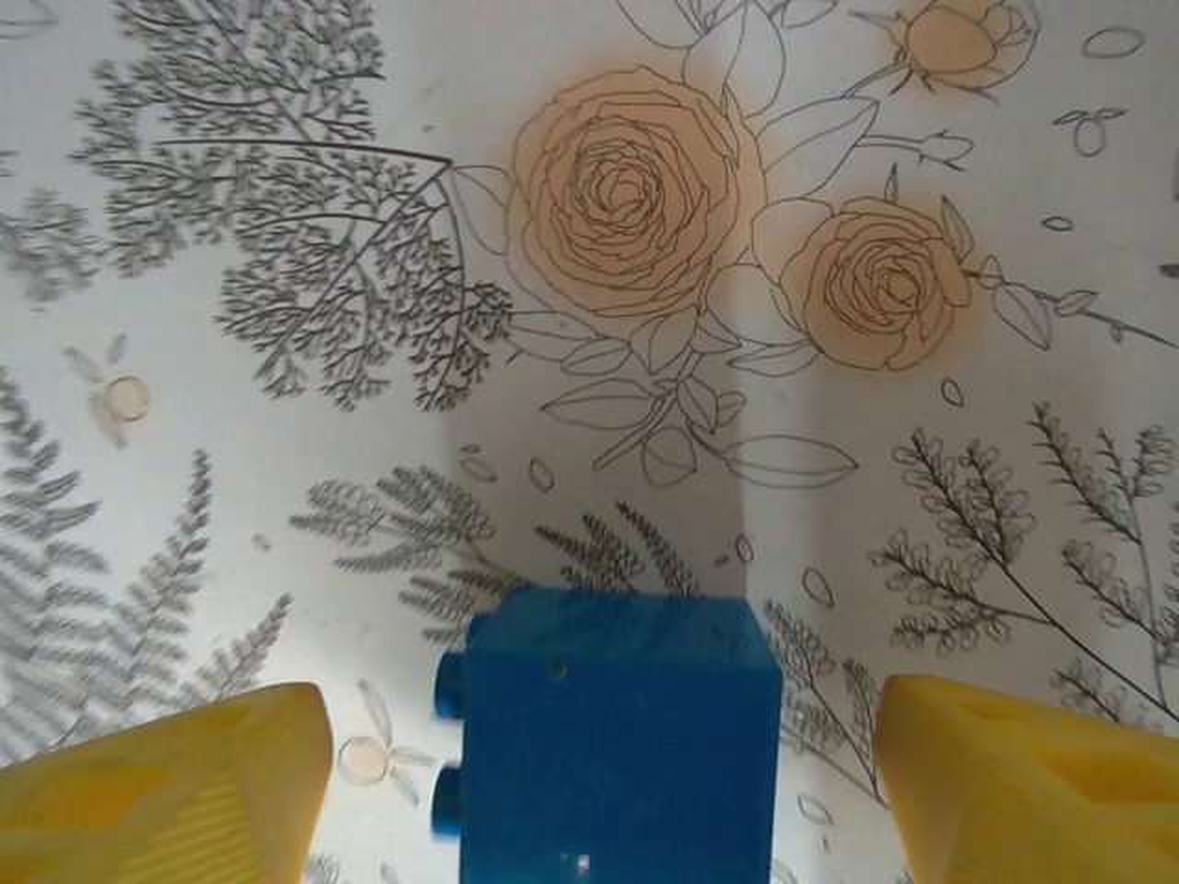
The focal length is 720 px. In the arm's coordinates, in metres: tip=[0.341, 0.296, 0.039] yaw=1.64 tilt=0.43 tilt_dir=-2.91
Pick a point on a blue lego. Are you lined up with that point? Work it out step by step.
Blue lego: pixel (610, 737)
Going straight down, the gripper lands at: (604, 715)
Error right in the image ≈ 0.001 m
Error up in the image ≈ 0.001 m
Image right, in the arm's axes = (cos(yaw), sin(yaw)) = (cos(1.64), sin(1.64)) = (-0.069, 0.998)
Image up, in the arm's axes = (-sin(yaw), cos(yaw)) = (-0.998, -0.069)
Move = error right × image right + error up × image up = 0.001 × (-0.069, 0.998) + 0.001 × (-0.998, -0.069) = (-0.001, 0.001) m
Target = tip + move = (0.341, 0.296) + (-0.001, 0.001) = (0.340, 0.297) m
Distance to move = √((-0.001)² + 0.001²) = 0.001 m
Lined up (within 0.02 m)? 0.001 < 0.02, so yes
